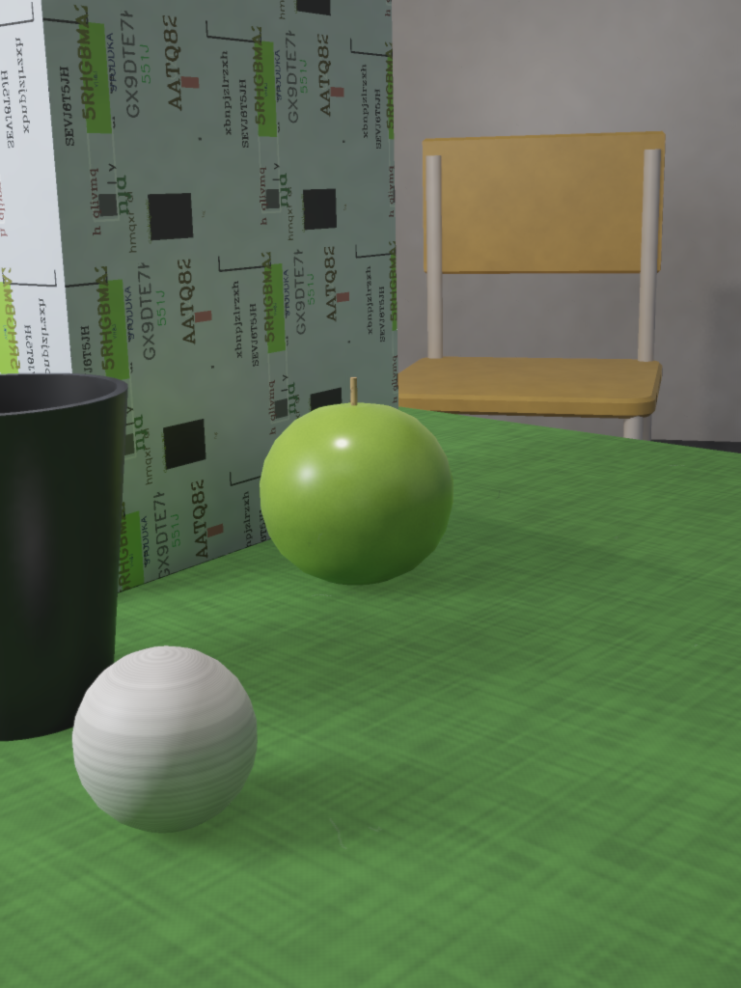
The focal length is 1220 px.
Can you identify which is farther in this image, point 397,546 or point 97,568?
point 397,546

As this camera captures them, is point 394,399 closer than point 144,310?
No

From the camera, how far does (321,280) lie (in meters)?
0.52

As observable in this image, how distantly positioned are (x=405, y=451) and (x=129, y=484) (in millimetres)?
104

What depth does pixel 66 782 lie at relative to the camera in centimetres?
31.2

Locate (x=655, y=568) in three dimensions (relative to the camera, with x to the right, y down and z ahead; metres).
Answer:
(0.110, 0.029, 0.471)

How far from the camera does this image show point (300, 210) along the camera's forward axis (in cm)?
50.7

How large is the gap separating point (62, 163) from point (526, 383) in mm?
1585

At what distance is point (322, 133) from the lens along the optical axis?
51.2 cm

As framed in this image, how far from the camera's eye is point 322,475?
427 mm

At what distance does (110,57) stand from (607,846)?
1.004 feet

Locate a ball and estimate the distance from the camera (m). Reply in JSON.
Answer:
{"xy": [165, 739], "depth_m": 0.266}

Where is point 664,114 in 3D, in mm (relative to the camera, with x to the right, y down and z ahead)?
(836, -1080, 3480)

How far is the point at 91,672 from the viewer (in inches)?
13.58

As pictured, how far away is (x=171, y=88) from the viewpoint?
0.44 metres

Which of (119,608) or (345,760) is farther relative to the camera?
(119,608)

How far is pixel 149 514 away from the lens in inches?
18.22

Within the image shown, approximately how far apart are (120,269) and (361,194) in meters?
0.14
